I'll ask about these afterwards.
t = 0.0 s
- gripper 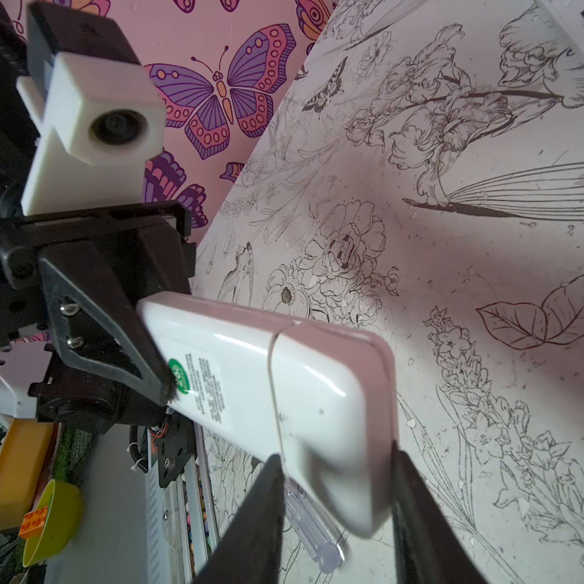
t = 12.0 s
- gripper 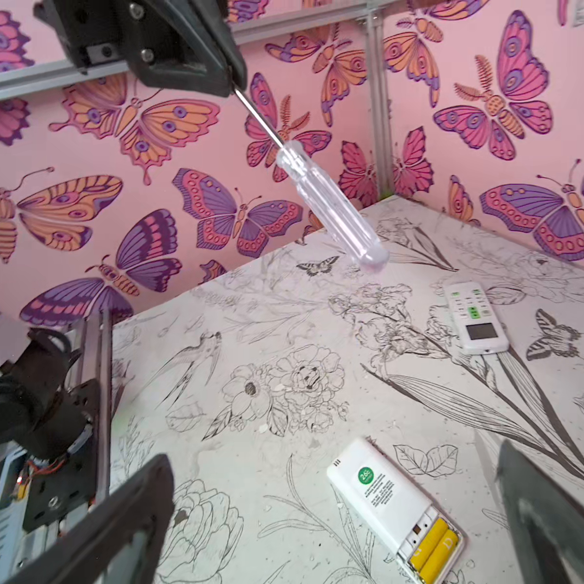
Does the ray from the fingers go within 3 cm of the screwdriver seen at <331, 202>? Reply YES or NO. NO.
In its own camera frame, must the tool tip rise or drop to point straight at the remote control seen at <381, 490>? Should be down.
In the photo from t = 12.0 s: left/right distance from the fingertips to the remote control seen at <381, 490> Something like 4.7 cm right.
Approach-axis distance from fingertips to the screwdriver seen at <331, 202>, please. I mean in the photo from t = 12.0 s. Around 9.6 cm forward.
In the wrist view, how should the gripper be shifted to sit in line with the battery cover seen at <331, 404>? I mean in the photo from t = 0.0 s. Adjust 0.0 cm right and 2.1 cm up.
